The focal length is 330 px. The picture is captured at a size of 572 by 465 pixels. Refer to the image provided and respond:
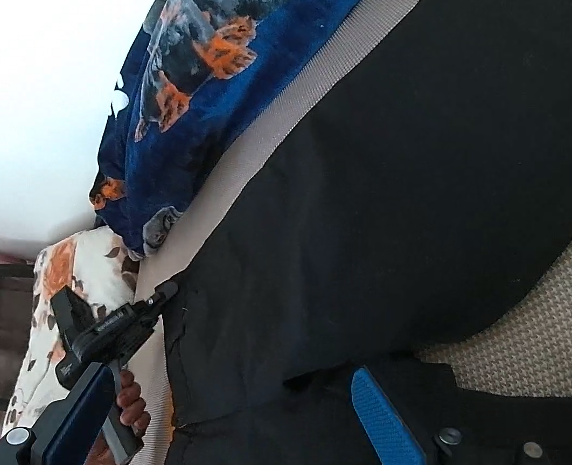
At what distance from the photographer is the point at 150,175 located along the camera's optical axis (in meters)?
0.412

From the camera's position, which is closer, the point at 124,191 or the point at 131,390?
the point at 131,390

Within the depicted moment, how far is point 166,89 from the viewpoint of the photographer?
33.6 cm

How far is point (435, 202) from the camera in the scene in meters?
0.150

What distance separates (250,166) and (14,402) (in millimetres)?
726

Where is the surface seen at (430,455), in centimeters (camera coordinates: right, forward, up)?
(3.8, 6.2, -5.2)

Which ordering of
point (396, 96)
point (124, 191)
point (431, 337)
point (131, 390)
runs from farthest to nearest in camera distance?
point (124, 191) > point (131, 390) > point (396, 96) > point (431, 337)

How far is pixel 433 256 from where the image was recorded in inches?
5.49

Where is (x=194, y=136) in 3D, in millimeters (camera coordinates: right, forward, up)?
(-103, 370, 115)

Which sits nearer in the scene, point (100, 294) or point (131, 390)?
point (131, 390)

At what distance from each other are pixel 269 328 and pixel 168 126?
0.273 m

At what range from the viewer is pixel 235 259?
282 mm

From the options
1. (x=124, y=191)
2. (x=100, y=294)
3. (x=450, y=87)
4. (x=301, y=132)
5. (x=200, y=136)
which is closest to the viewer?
(x=450, y=87)

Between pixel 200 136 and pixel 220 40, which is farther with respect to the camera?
pixel 200 136

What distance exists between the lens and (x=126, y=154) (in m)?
0.450

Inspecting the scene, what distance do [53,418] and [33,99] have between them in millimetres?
596

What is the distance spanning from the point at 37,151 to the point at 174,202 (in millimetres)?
369

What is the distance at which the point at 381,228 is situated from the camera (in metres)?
0.170

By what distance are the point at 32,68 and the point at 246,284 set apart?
502mm

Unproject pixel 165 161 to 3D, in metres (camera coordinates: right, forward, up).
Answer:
(-0.148, 0.392, 0.093)

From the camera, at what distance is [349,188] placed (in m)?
0.202

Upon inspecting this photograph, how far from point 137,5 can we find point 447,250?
18.66 inches

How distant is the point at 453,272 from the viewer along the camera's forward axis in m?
0.130
